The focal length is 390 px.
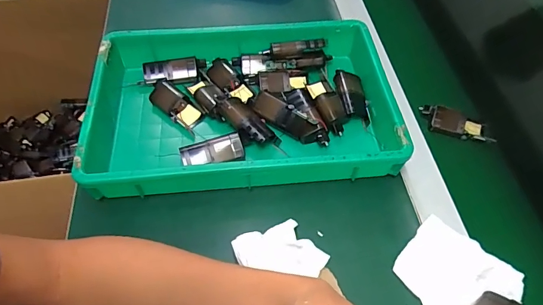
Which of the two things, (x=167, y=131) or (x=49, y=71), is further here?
(x=49, y=71)

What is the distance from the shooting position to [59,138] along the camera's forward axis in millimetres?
1029

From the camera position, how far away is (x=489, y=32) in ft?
4.344

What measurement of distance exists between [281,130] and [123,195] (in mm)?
211

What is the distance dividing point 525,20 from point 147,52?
123.8 centimetres

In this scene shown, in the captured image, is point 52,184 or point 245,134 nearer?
point 245,134

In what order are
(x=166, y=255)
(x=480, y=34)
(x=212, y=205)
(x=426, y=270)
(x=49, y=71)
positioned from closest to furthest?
(x=166, y=255)
(x=426, y=270)
(x=212, y=205)
(x=49, y=71)
(x=480, y=34)

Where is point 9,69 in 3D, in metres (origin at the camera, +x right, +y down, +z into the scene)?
(-0.695, -0.221, 1.037)

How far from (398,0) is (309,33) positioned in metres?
0.301

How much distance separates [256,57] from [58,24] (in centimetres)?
66.2

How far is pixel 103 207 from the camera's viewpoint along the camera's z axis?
45.7 centimetres

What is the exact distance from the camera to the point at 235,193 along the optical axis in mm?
468

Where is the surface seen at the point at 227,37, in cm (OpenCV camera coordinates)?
(-6.4, -16.5, 56.0)

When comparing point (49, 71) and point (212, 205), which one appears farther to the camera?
point (49, 71)

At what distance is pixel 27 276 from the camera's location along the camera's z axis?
0.294 m

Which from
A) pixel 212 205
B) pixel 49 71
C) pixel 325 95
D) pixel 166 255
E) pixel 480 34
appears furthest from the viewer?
pixel 480 34

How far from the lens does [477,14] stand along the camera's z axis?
4.323ft

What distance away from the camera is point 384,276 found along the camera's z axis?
16.28 inches

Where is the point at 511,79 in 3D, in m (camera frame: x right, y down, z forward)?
(0.811, -0.247, 1.317)

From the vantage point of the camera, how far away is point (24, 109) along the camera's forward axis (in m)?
1.112

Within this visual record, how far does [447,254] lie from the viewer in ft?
1.366

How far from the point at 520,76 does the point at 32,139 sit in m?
1.500

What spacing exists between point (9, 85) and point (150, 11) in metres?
0.566
